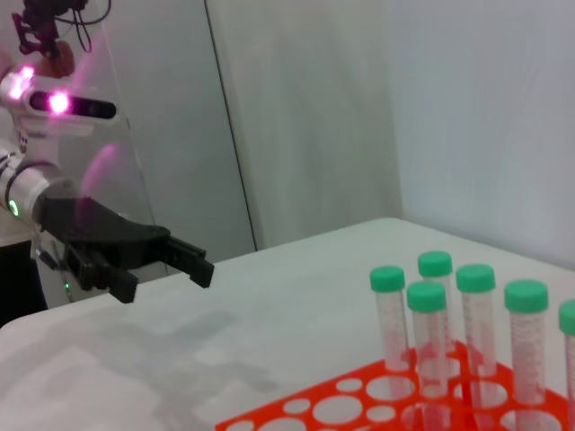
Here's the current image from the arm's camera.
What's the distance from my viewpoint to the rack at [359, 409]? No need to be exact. Approximately 33 centimetres.
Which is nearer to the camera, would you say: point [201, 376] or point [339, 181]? Point [201, 376].
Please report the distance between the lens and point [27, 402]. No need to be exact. Approximately 50 centimetres.
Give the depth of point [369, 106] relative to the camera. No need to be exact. Approximately 101 centimetres.
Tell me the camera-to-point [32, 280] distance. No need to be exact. Approximately 131 centimetres.
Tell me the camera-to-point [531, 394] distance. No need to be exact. Approximately 31 centimetres.
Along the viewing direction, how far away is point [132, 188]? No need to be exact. Approximately 199 centimetres.
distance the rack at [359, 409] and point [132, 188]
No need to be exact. Approximately 179 centimetres.
